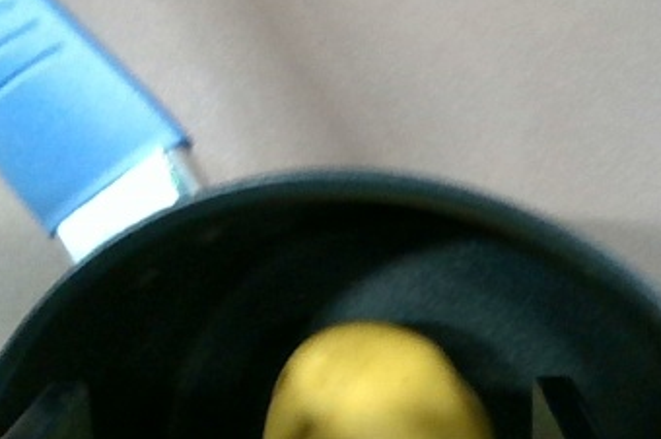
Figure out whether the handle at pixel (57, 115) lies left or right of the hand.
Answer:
left
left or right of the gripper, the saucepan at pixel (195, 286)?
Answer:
left
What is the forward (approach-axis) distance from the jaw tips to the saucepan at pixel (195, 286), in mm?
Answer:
31
